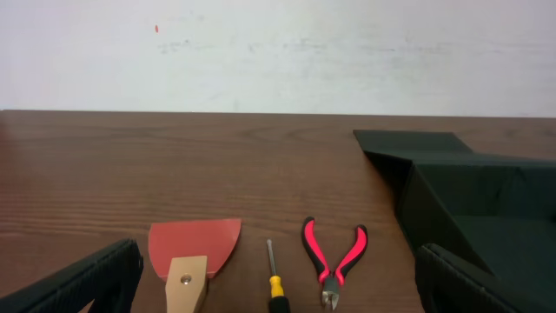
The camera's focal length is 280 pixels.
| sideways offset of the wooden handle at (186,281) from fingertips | 86 millimetres to the left. |
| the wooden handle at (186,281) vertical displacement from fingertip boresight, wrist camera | 143 millimetres down. |
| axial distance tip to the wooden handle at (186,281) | 110 millimetres. |
